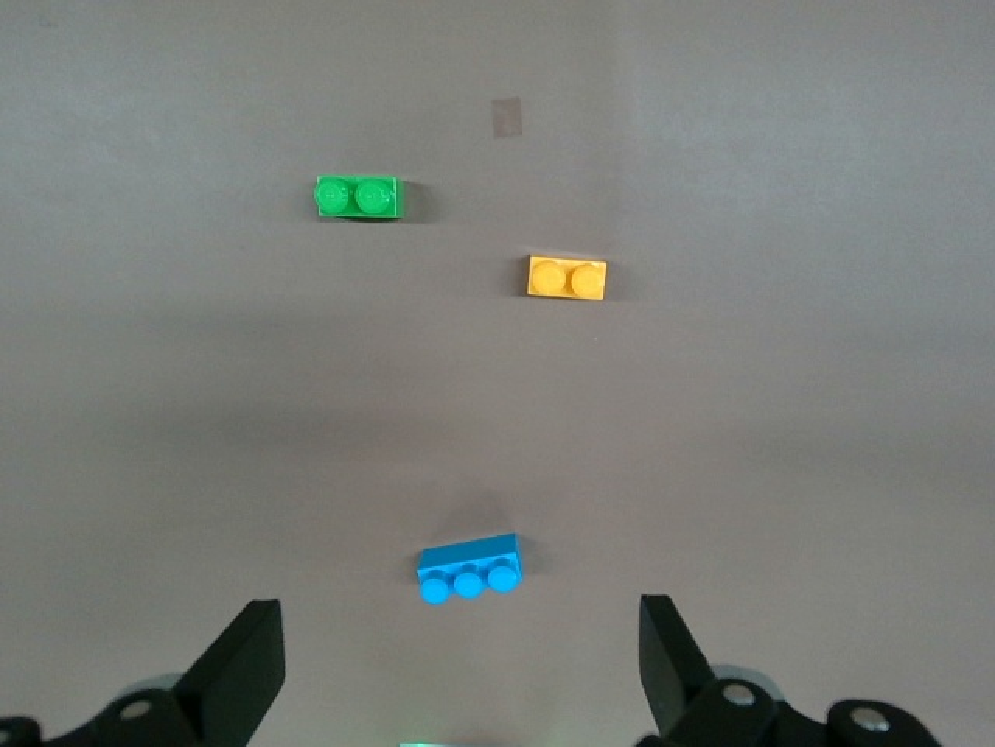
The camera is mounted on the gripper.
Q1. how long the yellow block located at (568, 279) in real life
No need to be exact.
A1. 63 millimetres

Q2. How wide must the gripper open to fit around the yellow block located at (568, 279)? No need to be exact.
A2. 32 millimetres

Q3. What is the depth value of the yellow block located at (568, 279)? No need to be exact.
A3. 493 millimetres

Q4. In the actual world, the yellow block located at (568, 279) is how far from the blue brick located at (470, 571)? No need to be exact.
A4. 276 millimetres

